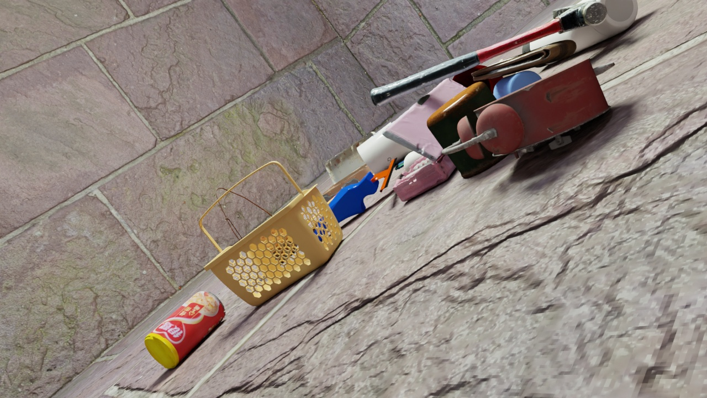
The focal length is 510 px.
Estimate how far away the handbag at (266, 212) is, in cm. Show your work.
Edge pixels: (216, 189), (274, 215)
Actual size ≈ 12.6 cm
Size in pixels = √((274 - 216)² + (215 - 189)²) = 64 px
Distance = focal length × actual size / size in pixels = 510 × 12.6 / 64 = 100.4 cm
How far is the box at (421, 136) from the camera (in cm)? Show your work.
Edge pixels: (440, 82), (426, 191)
Actual size ≈ 16.2 cm
Size in pixels = √((440 - 426)² + (191 - 82)²) = 110 px
Distance = focal length × actual size / size in pixels = 510 × 16.2 / 110 = 75.1 cm
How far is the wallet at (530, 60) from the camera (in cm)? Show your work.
Edge pixels: (473, 79), (575, 45)
Actual size ≈ 15.6 cm
Size in pixels = √((575 - 473)² + (79 - 45)²) = 108 px
Distance = focal length × actual size / size in pixels = 510 × 15.6 / 108 = 73.7 cm
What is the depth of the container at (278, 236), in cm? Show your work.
Edge pixels: (205, 269), (321, 194)
Actual size ≈ 21.0 cm
Size in pixels = √((321 - 205)² + (269 - 194)²) = 138 px
Distance = focal length × actual size / size in pixels = 510 × 21.0 / 138 = 77.6 cm
